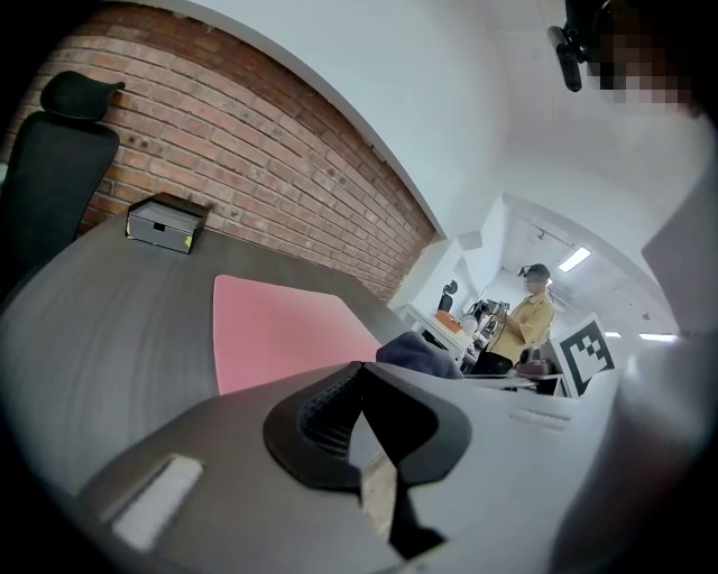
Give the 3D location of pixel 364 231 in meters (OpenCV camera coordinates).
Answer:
(0.020, -0.310, 1.001)

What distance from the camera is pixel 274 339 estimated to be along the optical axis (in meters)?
0.311

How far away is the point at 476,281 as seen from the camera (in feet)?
9.596

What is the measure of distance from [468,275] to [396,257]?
176.1 centimetres

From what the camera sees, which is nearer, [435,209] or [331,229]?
[331,229]

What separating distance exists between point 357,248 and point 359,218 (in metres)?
0.192

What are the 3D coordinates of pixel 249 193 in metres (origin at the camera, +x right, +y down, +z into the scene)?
(-0.435, -0.350, 0.549)

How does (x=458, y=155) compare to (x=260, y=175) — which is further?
(x=458, y=155)

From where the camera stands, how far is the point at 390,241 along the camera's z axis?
3.911 feet

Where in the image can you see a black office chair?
(56,157)

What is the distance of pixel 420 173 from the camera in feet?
2.670

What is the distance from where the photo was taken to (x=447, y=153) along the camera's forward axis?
0.833 metres

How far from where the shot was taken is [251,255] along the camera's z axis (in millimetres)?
563

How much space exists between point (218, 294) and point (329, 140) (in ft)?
2.392

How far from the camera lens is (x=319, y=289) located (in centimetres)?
64.6

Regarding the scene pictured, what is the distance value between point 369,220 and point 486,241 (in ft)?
4.522

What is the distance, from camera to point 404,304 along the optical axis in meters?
1.561

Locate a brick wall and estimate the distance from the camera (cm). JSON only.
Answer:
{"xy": [281, 168], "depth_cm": 56.7}

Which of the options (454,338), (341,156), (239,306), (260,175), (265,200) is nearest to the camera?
(239,306)
